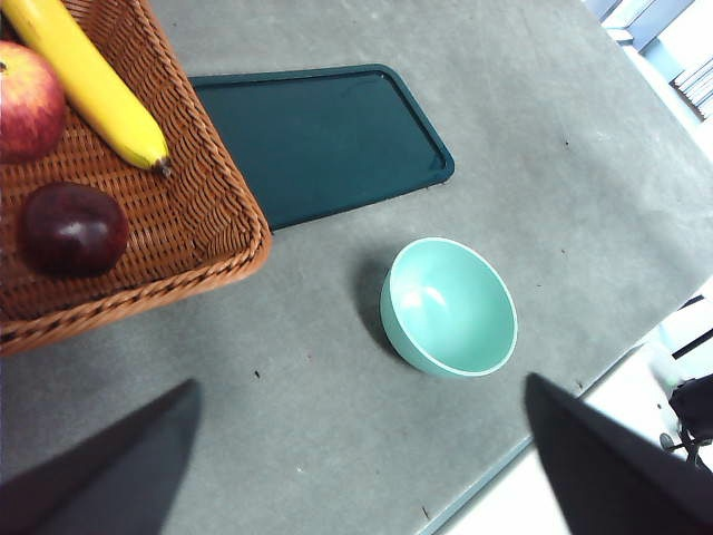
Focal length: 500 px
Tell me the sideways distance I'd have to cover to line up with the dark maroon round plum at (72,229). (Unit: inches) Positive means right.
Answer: -6.5
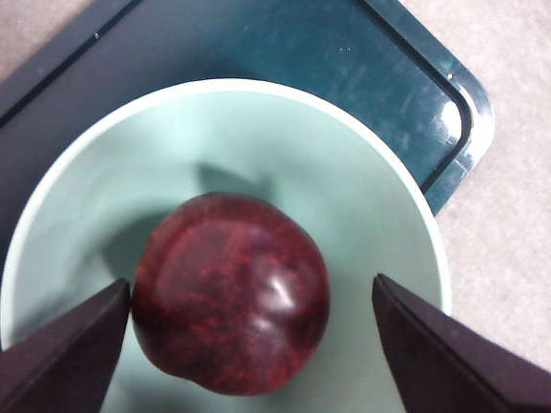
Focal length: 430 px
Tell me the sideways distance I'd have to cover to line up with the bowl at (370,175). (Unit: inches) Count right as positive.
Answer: 1.4
